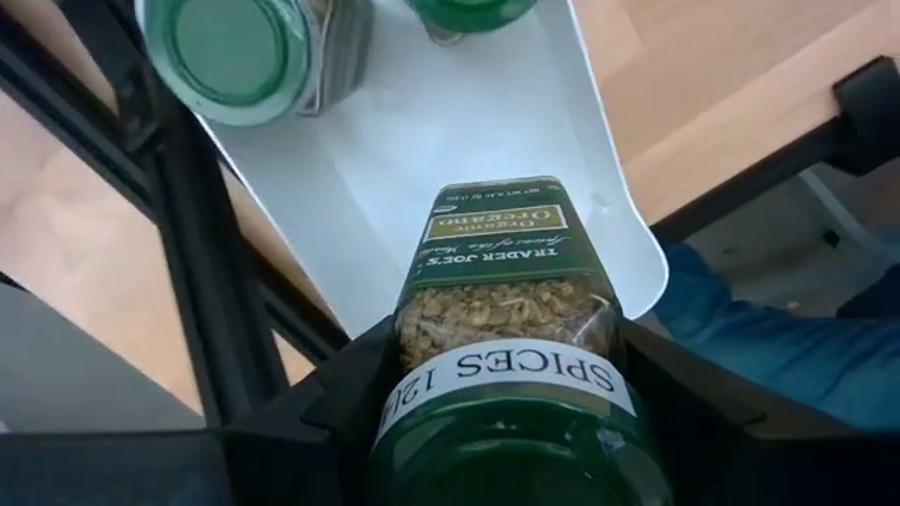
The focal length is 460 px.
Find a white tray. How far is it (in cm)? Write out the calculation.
Location: (473, 111)
Edge pixels: (286, 239), (605, 122)
Size in the image = √((605 − 286)² + (239 − 122)²) = 340 px
True size ≈ 16.6 cm
Depth = focal length × true size / size in the image = 460 × 16.6 / 340 = 22.5 cm
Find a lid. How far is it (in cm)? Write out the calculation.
Location: (229, 44)
Edge pixels: (153, 62), (310, 62)
Size in the image = 310 − 153 = 157 px
True size ≈ 4.3 cm
Depth = focal length × true size / size in the image = 460 × 4.3 / 157 = 12.6 cm
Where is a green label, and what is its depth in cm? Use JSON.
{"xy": [504, 234], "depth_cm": 10.7}
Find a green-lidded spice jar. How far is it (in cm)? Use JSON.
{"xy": [513, 427], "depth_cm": 5.9}
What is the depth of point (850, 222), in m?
1.098
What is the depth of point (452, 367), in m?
0.068
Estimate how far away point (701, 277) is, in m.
0.826
